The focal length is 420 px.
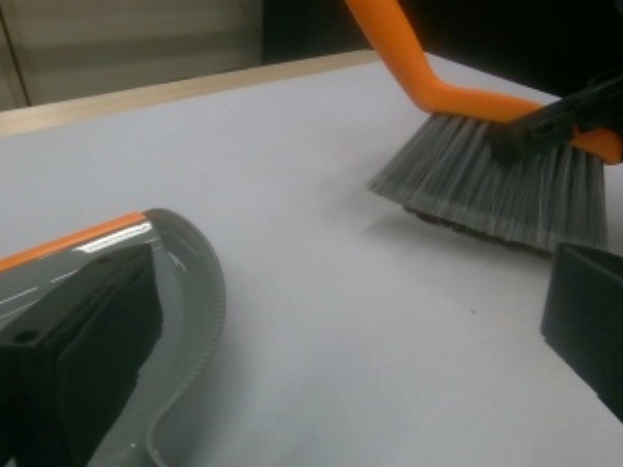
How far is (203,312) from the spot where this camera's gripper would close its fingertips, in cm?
9.9

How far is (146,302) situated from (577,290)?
0.081 meters

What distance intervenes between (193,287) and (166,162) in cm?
14.4

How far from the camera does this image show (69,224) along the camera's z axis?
25.1cm

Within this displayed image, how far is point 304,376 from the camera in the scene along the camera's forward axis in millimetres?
189

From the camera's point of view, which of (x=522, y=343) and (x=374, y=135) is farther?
(x=374, y=135)

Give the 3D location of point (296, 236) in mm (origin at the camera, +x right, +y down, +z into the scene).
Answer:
(-9, 2, 267)

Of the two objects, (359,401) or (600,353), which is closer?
(600,353)

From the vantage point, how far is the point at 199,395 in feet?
0.577

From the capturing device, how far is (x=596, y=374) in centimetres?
7.6

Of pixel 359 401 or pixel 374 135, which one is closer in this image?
pixel 359 401

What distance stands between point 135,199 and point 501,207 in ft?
0.756

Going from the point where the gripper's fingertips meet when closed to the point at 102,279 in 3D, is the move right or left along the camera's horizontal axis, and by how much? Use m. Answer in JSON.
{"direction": "left", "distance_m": 0.044}

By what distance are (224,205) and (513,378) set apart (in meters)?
0.197

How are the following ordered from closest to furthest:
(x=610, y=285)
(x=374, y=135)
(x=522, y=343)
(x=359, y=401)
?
(x=610, y=285)
(x=359, y=401)
(x=522, y=343)
(x=374, y=135)

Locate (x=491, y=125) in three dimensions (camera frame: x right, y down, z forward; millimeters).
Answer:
(105, -63, 246)

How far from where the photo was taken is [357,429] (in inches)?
6.77

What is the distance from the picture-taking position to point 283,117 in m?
0.408

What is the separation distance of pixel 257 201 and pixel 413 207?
0.105 m

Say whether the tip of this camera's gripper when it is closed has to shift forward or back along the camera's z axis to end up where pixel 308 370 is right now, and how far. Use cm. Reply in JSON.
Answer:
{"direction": "forward", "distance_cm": 7.8}

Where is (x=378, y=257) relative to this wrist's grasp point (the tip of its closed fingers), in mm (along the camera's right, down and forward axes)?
(32, 7, 145)

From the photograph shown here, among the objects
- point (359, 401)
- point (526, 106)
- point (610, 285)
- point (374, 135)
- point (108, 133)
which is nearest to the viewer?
point (610, 285)

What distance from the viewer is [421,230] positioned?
287 millimetres

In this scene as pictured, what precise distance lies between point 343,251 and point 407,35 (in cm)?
13.2

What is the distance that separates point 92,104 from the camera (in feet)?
1.423

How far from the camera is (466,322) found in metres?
0.226

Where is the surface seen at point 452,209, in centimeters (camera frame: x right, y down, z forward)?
(8.4, -1.5, 25.3)
